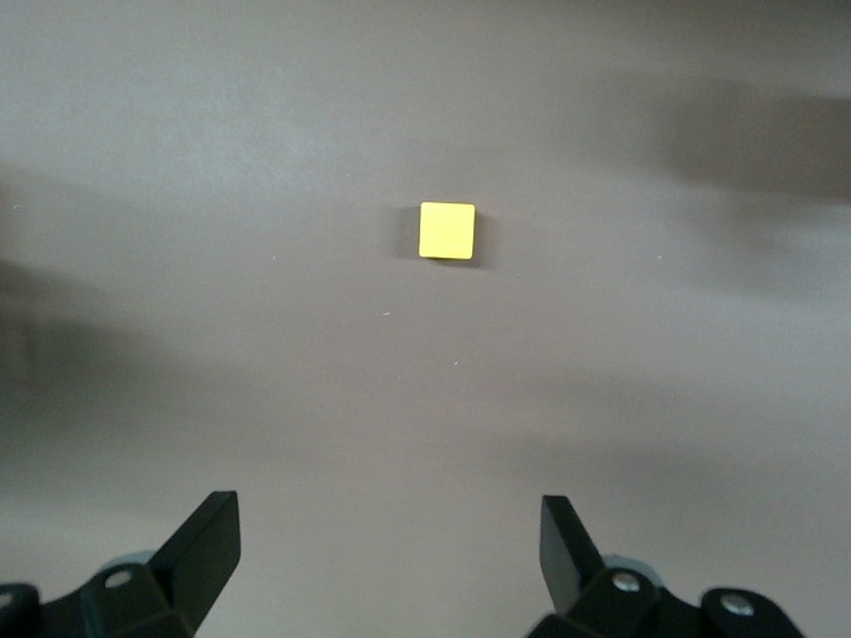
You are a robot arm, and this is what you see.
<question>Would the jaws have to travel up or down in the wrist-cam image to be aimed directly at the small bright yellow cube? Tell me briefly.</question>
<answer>Needs to go up.</answer>
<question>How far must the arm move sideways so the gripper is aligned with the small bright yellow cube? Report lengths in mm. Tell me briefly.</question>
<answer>Approximately 31 mm right.</answer>
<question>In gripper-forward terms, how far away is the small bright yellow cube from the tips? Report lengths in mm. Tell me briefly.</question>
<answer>Close to 326 mm.</answer>
